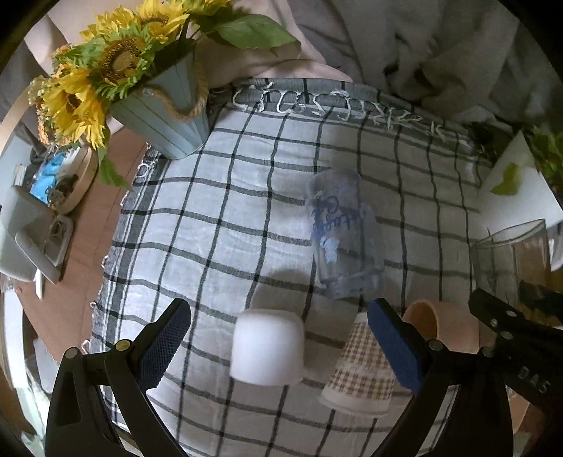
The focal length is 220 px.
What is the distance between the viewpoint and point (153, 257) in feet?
0.845

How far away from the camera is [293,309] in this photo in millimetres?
223

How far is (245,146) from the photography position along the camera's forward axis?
30.4 cm

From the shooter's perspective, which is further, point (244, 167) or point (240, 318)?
point (244, 167)

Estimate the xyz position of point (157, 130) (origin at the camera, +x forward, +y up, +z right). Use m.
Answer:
(0.232, 0.146, -0.164)

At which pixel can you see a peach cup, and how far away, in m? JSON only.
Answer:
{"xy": [440, 327], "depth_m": 0.138}

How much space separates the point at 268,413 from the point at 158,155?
0.425m

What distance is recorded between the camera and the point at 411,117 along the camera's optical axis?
10.60 inches

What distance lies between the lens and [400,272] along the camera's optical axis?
0.226m

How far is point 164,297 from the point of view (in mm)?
239

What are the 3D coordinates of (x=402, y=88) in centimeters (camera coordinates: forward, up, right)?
(24.3, 24.4, 19.9)

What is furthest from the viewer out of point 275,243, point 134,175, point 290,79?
point 134,175

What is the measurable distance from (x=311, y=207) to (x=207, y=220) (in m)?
0.138

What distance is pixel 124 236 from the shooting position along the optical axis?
0.273 metres

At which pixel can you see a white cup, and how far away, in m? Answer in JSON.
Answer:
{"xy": [267, 346], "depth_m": 0.159}

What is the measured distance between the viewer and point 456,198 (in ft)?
0.811

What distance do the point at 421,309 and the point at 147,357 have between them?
0.753ft

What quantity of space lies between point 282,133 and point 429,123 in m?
0.262

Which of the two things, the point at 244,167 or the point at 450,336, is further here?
the point at 244,167

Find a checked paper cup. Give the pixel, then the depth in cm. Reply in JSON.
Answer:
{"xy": [359, 369], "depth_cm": 14.9}
